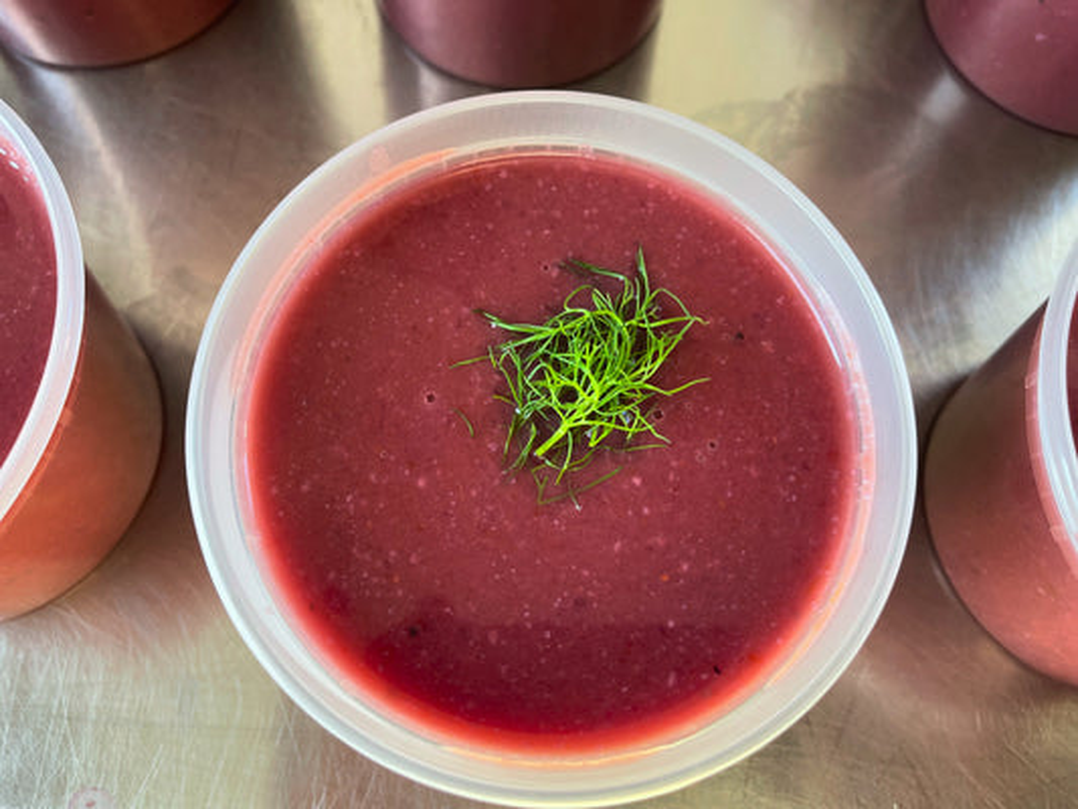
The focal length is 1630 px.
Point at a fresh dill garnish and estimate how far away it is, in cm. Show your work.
Pixel: (587, 375)
Edges: (524, 468), (648, 278)
Size in pixels = sqrt((648 - 524)**2 + (468 - 278)**2) = 227 px
Real size ~ 3.8 cm
Depth = focal length * real size / size in pixels = 1630 * 3.8 / 227 = 27.3 cm
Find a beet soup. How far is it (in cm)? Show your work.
Pixel: (478, 528)
Edges: (265, 340), (824, 595)
Size in pixels = sqrt((824 - 265)**2 + (595 - 340)**2) = 614 px
Real size ~ 10.2 cm
Depth = focal length * real size / size in pixels = 1630 * 10.2 / 614 = 27.1 cm
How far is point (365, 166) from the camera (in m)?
0.284
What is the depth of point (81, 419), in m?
0.273
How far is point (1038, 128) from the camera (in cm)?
32.4
